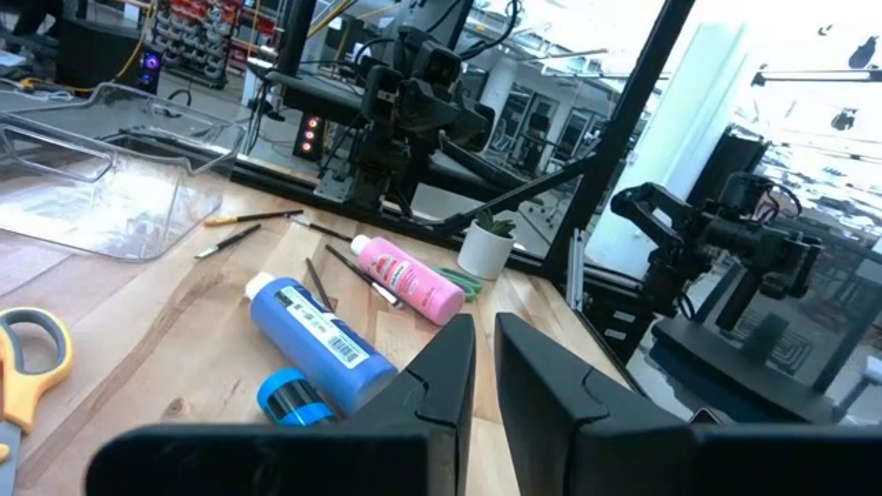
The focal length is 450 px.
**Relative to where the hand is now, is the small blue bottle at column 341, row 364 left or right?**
left

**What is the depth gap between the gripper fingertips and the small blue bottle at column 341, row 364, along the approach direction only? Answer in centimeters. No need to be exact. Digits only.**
17

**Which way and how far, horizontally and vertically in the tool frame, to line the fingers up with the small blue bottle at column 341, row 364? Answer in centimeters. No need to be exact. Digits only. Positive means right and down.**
[-8, 13]

